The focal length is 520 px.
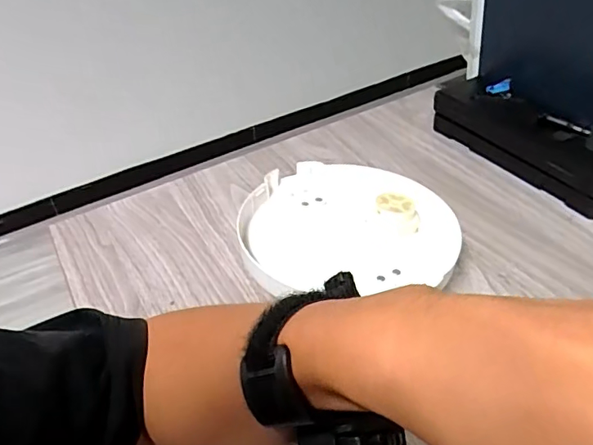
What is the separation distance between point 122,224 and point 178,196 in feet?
0.24

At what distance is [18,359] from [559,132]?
0.55 metres

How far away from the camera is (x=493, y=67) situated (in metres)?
0.68

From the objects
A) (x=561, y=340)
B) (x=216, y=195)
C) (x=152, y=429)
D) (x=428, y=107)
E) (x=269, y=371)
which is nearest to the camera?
(x=561, y=340)

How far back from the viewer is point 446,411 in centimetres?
14.6

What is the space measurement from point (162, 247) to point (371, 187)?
230 mm

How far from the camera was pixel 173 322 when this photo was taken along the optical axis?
0.941ft

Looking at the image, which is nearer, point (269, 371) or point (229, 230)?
point (269, 371)

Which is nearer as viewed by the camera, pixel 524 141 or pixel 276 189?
pixel 276 189

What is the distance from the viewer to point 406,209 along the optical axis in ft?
1.62

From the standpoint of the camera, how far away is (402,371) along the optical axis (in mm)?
155

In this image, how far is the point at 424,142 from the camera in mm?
667

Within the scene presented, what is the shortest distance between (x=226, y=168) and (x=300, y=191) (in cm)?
15.2

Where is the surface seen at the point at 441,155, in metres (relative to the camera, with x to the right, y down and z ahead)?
(0.180, -0.083, 0.649)

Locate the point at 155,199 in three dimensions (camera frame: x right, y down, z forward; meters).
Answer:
(-0.170, -0.028, 0.623)

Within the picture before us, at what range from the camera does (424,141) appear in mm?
667

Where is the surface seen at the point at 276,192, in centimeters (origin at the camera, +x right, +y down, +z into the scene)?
(-2.1, -3.2, 55.4)

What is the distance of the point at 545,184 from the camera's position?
58.7 cm

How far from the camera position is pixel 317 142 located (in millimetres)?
685

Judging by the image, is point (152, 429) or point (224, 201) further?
point (224, 201)

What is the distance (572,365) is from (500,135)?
553 mm

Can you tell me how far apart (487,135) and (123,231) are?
0.45 metres

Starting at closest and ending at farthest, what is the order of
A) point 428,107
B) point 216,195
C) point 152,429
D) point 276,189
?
1. point 152,429
2. point 276,189
3. point 216,195
4. point 428,107
